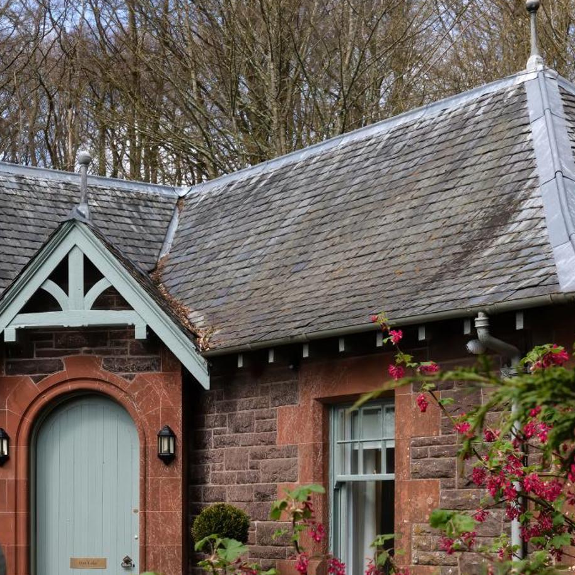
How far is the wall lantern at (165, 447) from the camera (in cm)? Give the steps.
Edge pixels: (166, 425), (166, 465)
Real span ≈ 36.9 cm
Span in pixels = 465 − 425 = 40 px
Focal length ≈ 1270 px
Depth = focal length × real span / span in pixels = 1270 × 36.9 / 40 = 1171.6 cm
